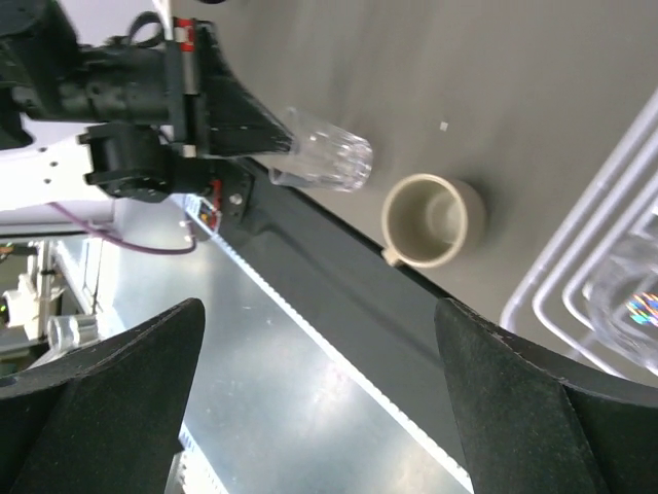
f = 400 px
Between the spot at (421,133) and the spot at (104,160), how far is it in cm? Number only.
=> 32.9
depth of the spot at (104,160) relative to the spot at (536,419), how much more
(in cm) Number only.
=> 34.9
At what distance from the camera does the spot at (276,340) appear in cm? Number only.
=> 49.1
